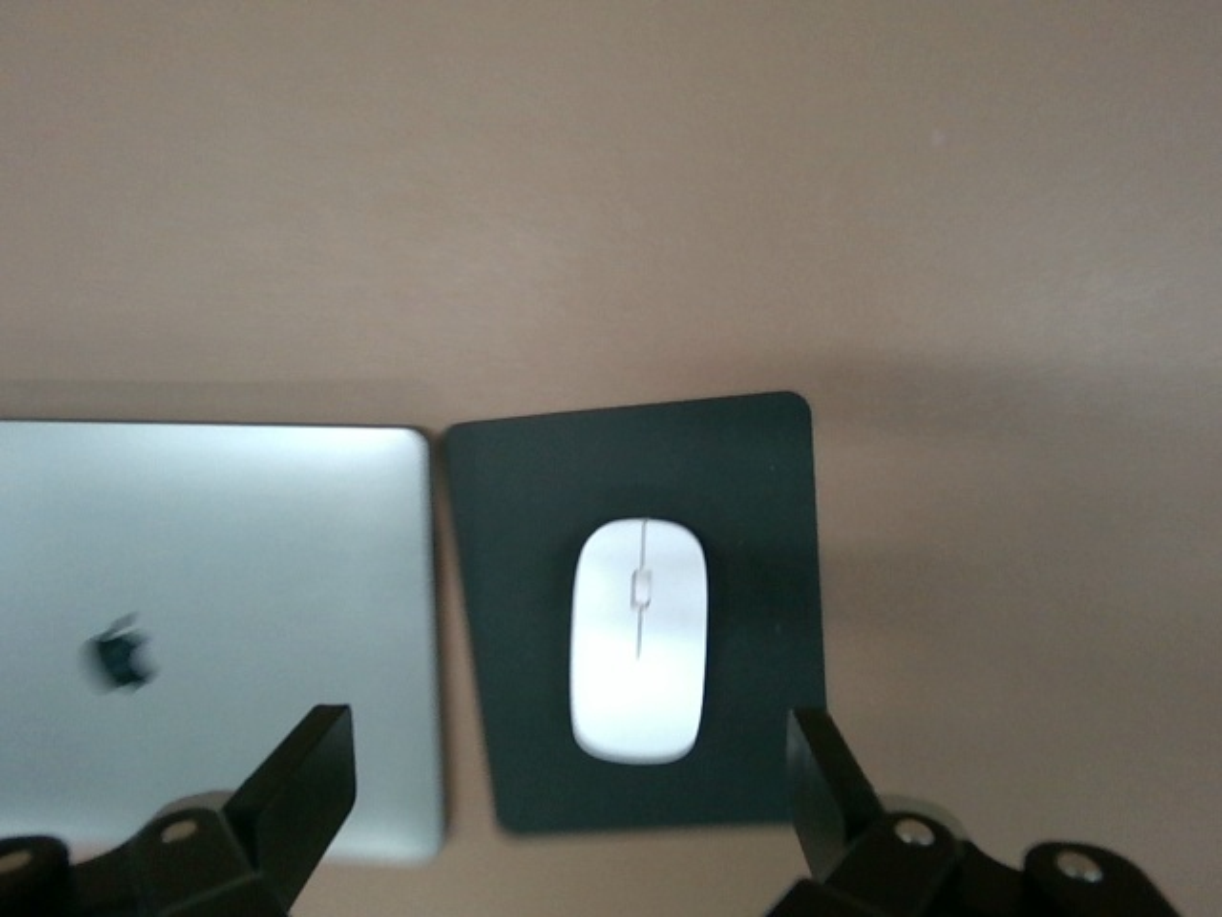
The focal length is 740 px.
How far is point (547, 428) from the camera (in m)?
0.322
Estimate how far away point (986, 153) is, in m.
0.294
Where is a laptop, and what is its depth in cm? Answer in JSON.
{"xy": [210, 581], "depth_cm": 33.4}
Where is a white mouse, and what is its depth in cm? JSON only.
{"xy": [642, 577], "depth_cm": 31.8}
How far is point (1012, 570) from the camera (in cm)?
32.3
